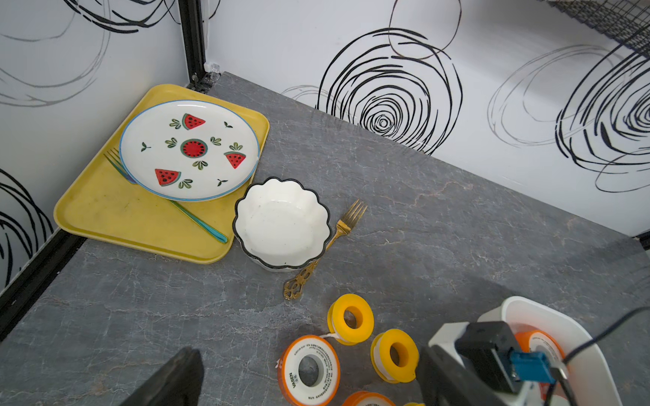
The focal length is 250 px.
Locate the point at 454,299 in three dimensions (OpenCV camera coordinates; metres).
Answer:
(0.213, 0.151, 0.427)

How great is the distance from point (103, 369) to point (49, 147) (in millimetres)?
263

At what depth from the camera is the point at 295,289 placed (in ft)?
1.145

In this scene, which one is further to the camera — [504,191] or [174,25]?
[504,191]

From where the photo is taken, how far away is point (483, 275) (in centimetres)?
47.3

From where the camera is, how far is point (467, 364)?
20.6 cm

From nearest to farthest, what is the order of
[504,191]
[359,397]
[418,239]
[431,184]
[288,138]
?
[359,397], [418,239], [288,138], [431,184], [504,191]

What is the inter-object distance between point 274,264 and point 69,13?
37.5 cm

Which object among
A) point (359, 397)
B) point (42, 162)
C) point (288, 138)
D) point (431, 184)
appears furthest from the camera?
point (431, 184)

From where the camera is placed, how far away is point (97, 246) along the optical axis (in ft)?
0.986

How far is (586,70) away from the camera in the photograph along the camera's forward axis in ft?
1.616

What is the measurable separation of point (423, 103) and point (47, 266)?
683 mm

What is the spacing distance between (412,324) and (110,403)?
37.6 centimetres

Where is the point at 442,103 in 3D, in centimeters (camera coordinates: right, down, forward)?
(25.0, -20.0, 56.8)

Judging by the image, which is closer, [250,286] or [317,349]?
[317,349]

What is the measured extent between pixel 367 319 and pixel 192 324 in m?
0.222

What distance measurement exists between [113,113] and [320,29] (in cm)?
39.0

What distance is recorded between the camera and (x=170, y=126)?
0.421 meters

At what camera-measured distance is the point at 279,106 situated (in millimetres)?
553

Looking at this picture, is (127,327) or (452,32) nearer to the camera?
(127,327)

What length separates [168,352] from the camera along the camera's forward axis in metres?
0.268

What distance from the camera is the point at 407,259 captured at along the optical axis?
0.441 m

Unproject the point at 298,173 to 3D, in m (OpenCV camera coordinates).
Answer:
(-0.051, -0.051, 0.469)
